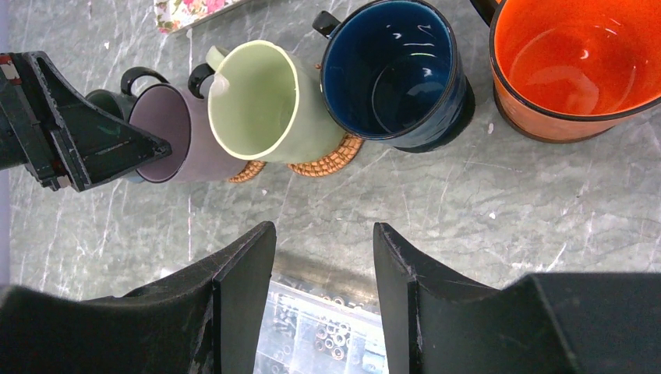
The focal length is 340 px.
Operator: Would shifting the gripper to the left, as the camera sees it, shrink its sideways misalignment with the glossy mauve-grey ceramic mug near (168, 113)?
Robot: Yes
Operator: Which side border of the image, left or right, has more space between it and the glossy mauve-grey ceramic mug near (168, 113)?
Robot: Right
